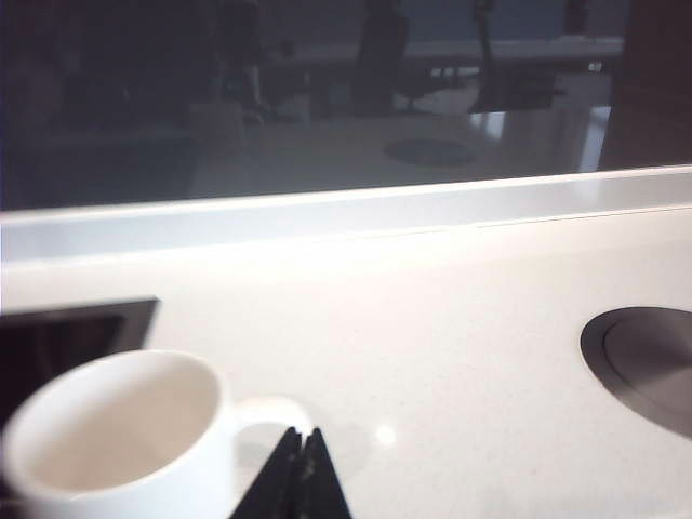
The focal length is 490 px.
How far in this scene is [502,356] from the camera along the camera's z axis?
38.8cm

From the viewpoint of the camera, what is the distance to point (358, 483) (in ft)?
0.927

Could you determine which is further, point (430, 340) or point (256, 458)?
point (430, 340)

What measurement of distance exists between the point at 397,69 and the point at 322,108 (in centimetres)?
9.5

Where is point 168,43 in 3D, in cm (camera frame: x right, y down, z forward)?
(-18.5, -21.6, 49.8)

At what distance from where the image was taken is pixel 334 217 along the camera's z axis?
58.3 centimetres

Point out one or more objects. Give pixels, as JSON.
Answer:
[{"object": "mug", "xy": [119, 443]}]

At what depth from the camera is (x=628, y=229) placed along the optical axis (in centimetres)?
61.3

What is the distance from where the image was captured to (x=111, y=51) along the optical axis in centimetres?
49.0

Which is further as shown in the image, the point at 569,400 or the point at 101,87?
the point at 101,87

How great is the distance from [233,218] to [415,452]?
1.143 ft

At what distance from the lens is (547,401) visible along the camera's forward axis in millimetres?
343

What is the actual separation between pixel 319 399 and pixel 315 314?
0.113 meters

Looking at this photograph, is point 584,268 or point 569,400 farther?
point 584,268

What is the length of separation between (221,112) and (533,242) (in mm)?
386

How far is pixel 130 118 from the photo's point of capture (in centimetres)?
51.7

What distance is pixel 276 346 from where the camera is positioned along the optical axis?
15.84 inches

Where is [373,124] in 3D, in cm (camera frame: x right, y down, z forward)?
(2.5, -15.6, 57.7)
